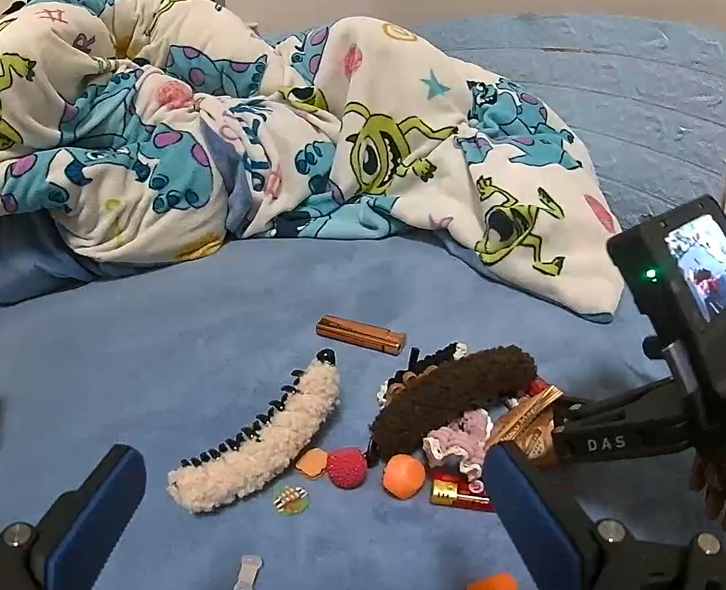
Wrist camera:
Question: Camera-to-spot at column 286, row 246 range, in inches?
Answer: The distance between the lens and the spot at column 286, row 246 is 21.7 inches.

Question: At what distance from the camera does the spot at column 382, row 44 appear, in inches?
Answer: From the viewpoint of this photo, the spot at column 382, row 44 is 23.1 inches away.

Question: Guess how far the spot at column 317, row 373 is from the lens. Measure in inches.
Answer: The camera sees the spot at column 317, row 373 at a depth of 9.7 inches.

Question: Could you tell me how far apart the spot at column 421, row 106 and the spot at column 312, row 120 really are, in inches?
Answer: The 3D distance between the spot at column 421, row 106 and the spot at column 312, row 120 comes to 7.2 inches.

